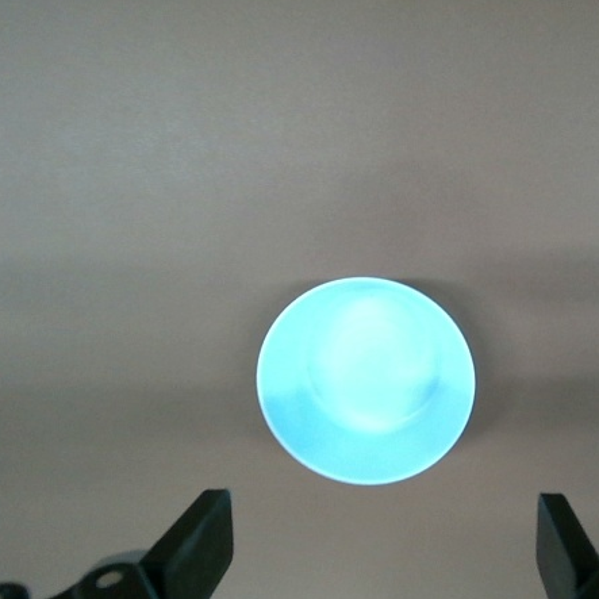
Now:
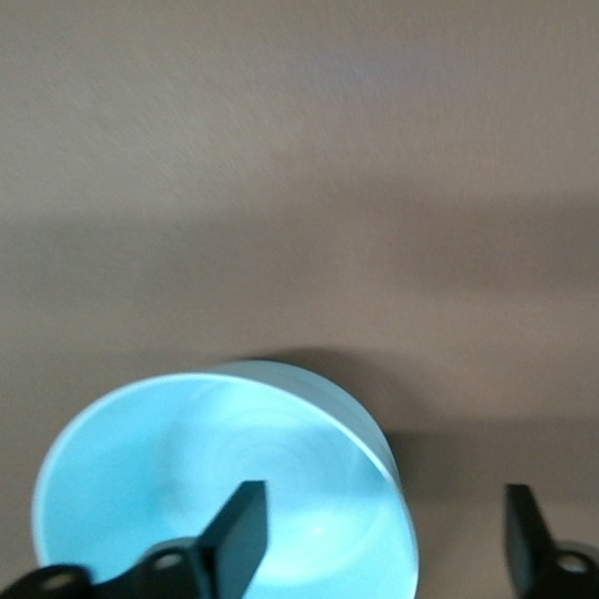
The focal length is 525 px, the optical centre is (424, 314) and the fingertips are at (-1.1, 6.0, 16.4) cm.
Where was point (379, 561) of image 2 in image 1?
[439, 407]
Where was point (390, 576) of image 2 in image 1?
[446, 413]
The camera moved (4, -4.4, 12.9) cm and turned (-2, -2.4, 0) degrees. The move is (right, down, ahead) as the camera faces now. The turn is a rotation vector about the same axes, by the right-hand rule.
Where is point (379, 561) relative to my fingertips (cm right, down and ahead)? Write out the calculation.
Match in image 1: (439, 407)
Lens distortion: small
Without the rotation = (439, 407) rotated by (2, 2.4, 0) degrees = (461, 388)
Parallax in y = 388 - 561 = -173 px
Pixels from centre = 388 - 314 = 74 px
Depth = (focal length · move down - pixels from centre · move ahead) / parallax = (525 · (-4.4) - 74 · 12.9) / (-173) = (-2310 - 954.6) / (-173) = -3264.6 / (-173) = 18.9 cm
Right of the camera = (x - centre x) · depth / focal length = (379 - 424) · 18.9 / 525 = -1.6 cm
Down from the camera = (y - centre y) · depth / focal length = (561 - 314) · 18.9 / 525 = 8.9 cm
Offset = (right, down, depth) - fingertips = (-1.6, 8.9, 18.9) - (-1.1, 6.0, 16.4) = (-0.5, 2.9, 2.5) cm
Would closing now pinch that exact spot? no
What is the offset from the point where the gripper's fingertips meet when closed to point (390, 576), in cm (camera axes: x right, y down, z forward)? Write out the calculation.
Match in image 1: (446, 413)
Lens distortion: small
Without the rotation = (446, 413) rotated by (2, 2.4, 0) degrees = (468, 394)
Parallax in y = 394 - 576 = -182 px
Pixels from centre = 394 - 314 = 80 px
Depth = (focal length · move down - pixels from centre · move ahead) / parallax = (525 · (-4.4) - 80 · 12.9) / (-182) = (-2310 - 1032) / (-182) = -3342 / (-182) = 18.4 cm
Right of the camera = (x - centre x) · depth / focal length = (390 - 424) · 18.4 / 525 = -1.2 cm
Down from the camera = (y - centre y) · depth / focal length = (576 - 314) · 18.4 / 525 = 9.2 cm
Offset = (right, down, depth) - fingertips = (-1.2, 9.2, 18.4) - (-1.1, 6.0, 16.4) = (-0.1, 3.2, 2.0) cm
Would closing now pinch that exact spot? no
